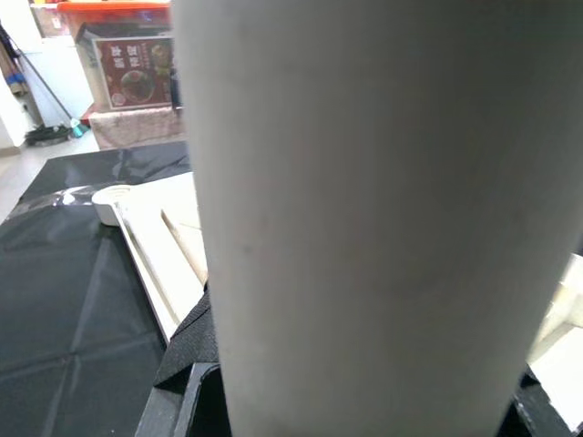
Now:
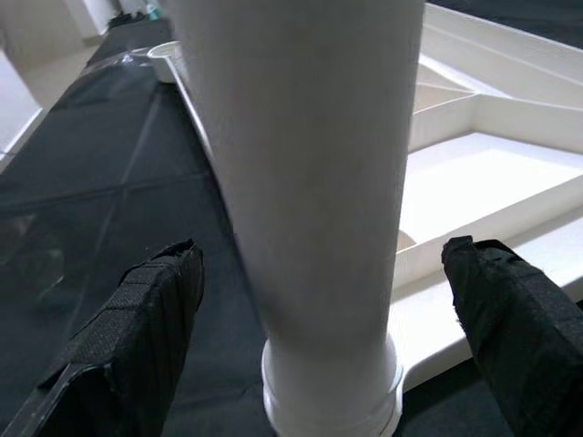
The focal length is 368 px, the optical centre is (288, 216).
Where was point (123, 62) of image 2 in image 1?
[64, 202]
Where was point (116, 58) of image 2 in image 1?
[55, 197]
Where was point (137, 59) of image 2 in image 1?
[78, 198]
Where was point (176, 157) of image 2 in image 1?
[131, 313]
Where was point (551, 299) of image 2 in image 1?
on the gripper
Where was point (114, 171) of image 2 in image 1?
[62, 332]
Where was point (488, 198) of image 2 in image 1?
hidden
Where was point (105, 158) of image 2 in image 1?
[50, 317]
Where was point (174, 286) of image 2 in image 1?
on the gripper
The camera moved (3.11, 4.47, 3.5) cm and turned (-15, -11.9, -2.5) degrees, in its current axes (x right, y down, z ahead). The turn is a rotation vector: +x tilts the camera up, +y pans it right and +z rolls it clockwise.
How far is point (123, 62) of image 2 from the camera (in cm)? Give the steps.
Same point in image 1: (64, 202)
Lens distortion: small
Without the rotation = (64, 202) rotated by (15, 11.9, 2.5) degrees = (154, 100)
Parallax in y = 100 - 62 = 38 px
Pixels from centre = 100 - 216 = -116 px
Depth = (focal length × move down - pixels from centre × move ahead) / parallax = (368 × 4.47 - (-116) × 3.5) / 38 = (1644.96 - (-406)) / 38 = 2050.96 / 38 = 54.0 cm
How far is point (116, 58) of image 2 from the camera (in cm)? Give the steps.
Same point in image 1: (55, 197)
Lens distortion: small
Without the rotation = (55, 197) rotated by (15, 11.9, 2.5) degrees = (146, 95)
Parallax in y = 95 - 58 = 37 px
Pixels from centre = 95 - 216 = -121 px
Depth = (focal length × move down - pixels from centre × move ahead) / parallax = (368 × 4.47 - (-121) × 3.5) / 37 = (1644.96 - (-423.5)) / 37 = 2068.46 / 37 = 55.9 cm
